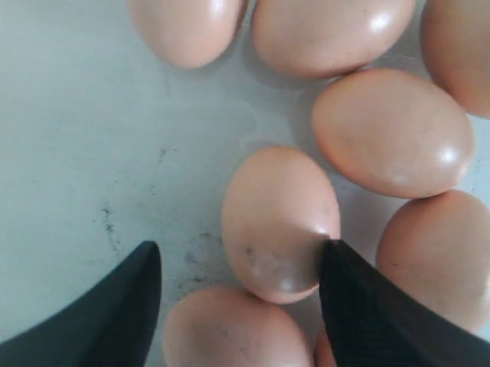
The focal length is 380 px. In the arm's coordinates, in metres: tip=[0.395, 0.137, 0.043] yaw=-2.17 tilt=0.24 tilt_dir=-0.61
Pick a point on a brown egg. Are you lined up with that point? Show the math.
Brown egg: pixel (393, 133)
Where the gripper would land: (241, 267)
Offset right in the picture ~ 0.049 m
Offset up in the picture ~ 0.043 m
Picture right, in the arm's axes = (cos(yaw), sin(yaw)) = (cos(-2.17), sin(-2.17)) = (-0.564, -0.826)
Picture up, in the arm's axes = (-sin(yaw), cos(yaw)) = (0.826, -0.564)
Move = offset right * picture right + offset up * picture up = 0.049 * (-0.564, -0.826) + 0.043 * (0.826, -0.564) = (0.008, -0.065) m
Goal = tip + move = (0.395, 0.137) + (0.008, -0.065) = (0.403, 0.072) m
Distance to move = sqrt(0.008**2 + (-0.065)**2) = 0.065 m
Lined up (within 0.02 m)? 0.065 >= 0.02, so no
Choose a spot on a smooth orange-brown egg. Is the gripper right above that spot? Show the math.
Smooth orange-brown egg: pixel (305, 38)
Where the gripper would land: (241, 267)
Offset right in the picture ~ 0.019 m
Offset up in the picture ~ 0.073 m
Picture right, in the arm's axes = (cos(yaw), sin(yaw)) = (cos(-2.17), sin(-2.17)) = (-0.564, -0.826)
Picture up, in the arm's axes = (-sin(yaw), cos(yaw)) = (0.826, -0.564)
Move = offset right * picture right + offset up * picture up = 0.019 * (-0.564, -0.826) + 0.073 * (0.826, -0.564) = (0.050, -0.057) m
Goal = tip + move = (0.395, 0.137) + (0.050, -0.057) = (0.445, 0.080) m
Distance to move = sqrt(0.050**2 + (-0.057)**2) = 0.076 m
Lined up (within 0.02 m)? 0.076 >= 0.02, so no
